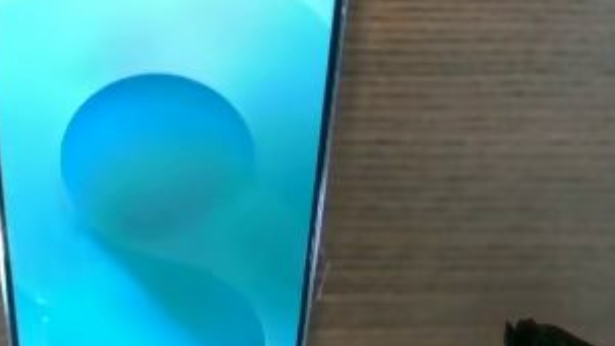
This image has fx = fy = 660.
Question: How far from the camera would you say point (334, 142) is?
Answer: around 149 millimeters

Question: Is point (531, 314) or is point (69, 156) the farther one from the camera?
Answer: point (531, 314)

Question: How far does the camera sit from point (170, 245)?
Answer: around 144 millimeters

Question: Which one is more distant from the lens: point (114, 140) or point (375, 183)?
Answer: point (375, 183)

